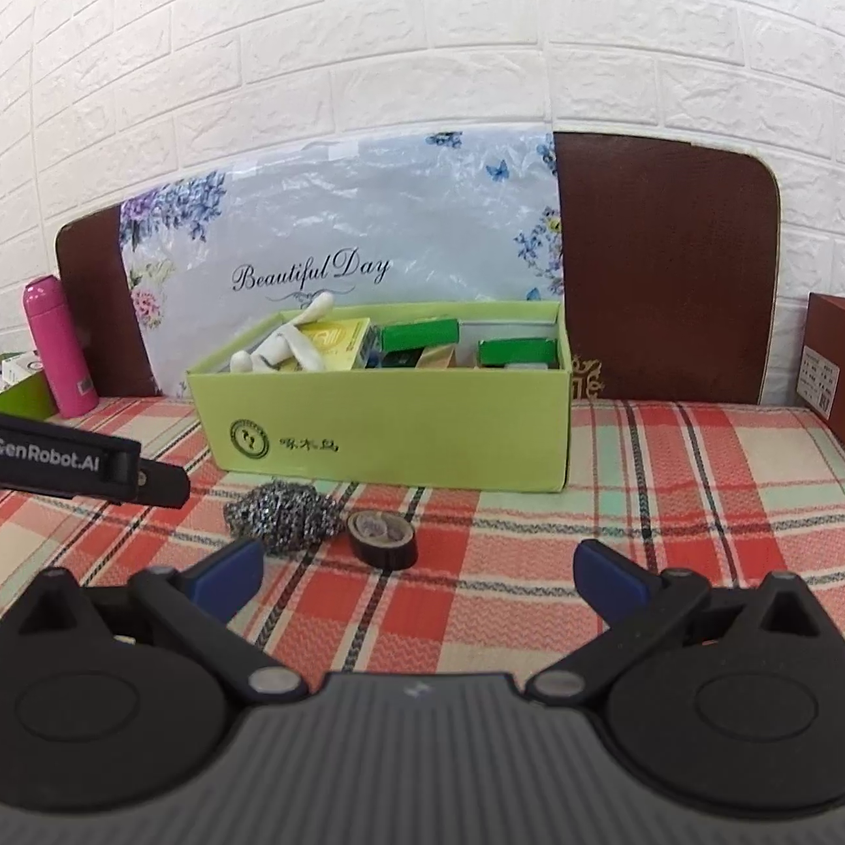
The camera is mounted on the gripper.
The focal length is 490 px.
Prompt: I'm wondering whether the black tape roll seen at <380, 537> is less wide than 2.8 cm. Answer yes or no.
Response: No

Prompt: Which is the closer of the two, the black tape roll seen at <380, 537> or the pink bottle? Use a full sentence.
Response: In this photo, of the black tape roll seen at <380, 537> and the pink bottle, the one closer to the camera is the black tape roll.

